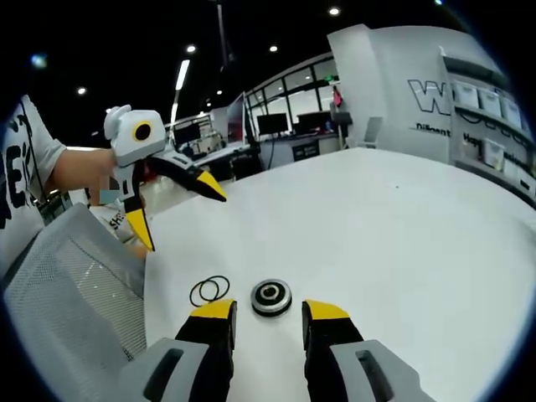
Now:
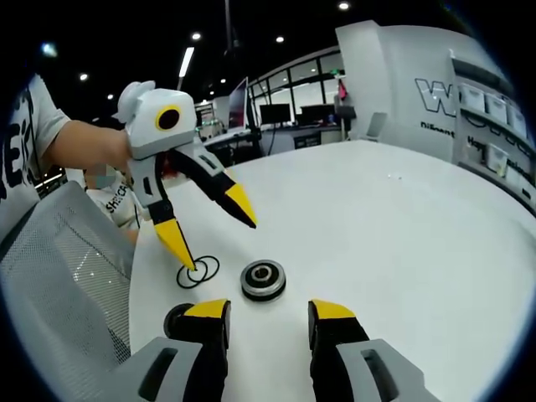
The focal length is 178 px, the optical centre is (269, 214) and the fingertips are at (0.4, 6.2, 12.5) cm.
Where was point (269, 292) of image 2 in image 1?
[277, 309]
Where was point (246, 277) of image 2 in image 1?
[256, 295]
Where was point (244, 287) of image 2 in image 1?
[254, 304]
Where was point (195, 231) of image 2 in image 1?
[202, 248]
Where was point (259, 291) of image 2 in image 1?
[268, 308]
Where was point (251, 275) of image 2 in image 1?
[260, 294]
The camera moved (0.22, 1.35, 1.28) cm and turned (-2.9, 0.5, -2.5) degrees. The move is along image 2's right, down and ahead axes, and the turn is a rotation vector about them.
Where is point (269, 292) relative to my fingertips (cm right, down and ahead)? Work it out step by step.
In image 1: (277, 309)
Lens distortion: small
Without the rotation = (277, 309) rotated by (2.9, -0.5, 2.5) degrees = (271, 298)
Disparity in y = 298 - 292 = 6 px, too small to triangulate
Depth by eye: about 14.3 cm
Right of the camera: about -0.1 cm
Down from the camera: about 6.8 cm
Offset = (right, down, depth) - fingertips = (-0.1, 6.8, 14.3) - (0.4, 6.2, 12.5) = (-0.5, 0.6, 1.8) cm
Would closing now pinch that exact spot? no
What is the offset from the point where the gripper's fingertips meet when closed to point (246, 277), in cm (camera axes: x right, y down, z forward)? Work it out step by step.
In image 1: (256, 295)
Lens distortion: small
Without the rotation = (256, 295) rotated by (2.9, -0.5, 2.5) degrees = (251, 284)
Disparity in y = 284 - 277 = 7 px, too small to triangulate
Depth by eye: about 15.7 cm
Right of the camera: about -2.1 cm
Down from the camera: about 5.9 cm
Offset = (right, down, depth) - fingertips = (-2.1, 5.9, 15.7) - (0.4, 6.2, 12.5) = (-2.5, -0.3, 3.2) cm
Would closing now pinch that exact spot? no
